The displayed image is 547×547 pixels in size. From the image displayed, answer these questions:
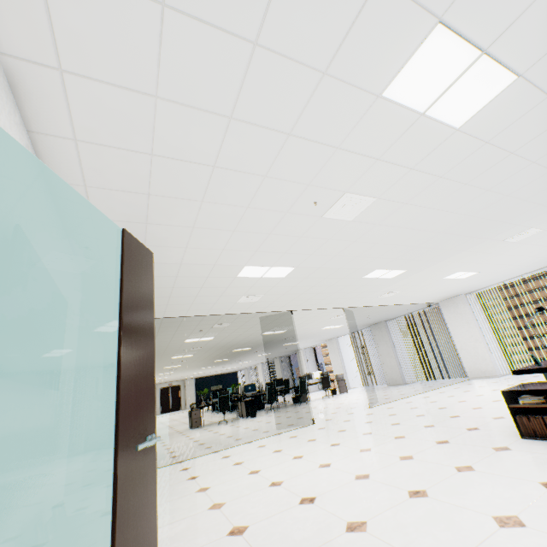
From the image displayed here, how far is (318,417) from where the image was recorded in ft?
25.9

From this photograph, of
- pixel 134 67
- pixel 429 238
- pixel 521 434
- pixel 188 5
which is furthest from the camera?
pixel 429 238

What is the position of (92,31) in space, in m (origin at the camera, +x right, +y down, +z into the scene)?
(-0.94, -1.26, 1.42)

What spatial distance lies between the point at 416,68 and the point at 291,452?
5.35 metres

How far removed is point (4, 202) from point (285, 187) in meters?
2.15

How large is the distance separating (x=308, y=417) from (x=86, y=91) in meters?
8.80

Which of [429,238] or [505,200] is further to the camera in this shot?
[429,238]

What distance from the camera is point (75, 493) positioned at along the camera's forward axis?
464 centimetres

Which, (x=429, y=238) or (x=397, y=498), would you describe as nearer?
(x=397, y=498)

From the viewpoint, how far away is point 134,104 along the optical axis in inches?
70.9

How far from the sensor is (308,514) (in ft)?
8.29

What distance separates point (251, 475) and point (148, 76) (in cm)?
467

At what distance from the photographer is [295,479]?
343cm

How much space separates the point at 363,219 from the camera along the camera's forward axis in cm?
374

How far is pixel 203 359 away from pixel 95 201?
14492mm

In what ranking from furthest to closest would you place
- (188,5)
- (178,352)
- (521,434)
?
1. (178,352)
2. (521,434)
3. (188,5)

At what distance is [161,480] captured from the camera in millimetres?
4465

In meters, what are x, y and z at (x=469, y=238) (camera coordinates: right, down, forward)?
(3.64, -0.66, 5.08)

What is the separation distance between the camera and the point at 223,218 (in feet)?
10.4

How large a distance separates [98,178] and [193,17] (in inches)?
58.0

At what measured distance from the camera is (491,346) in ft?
32.4

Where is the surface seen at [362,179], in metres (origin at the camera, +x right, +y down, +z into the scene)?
(0.96, -1.01, 2.94)

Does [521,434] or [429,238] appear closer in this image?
[521,434]
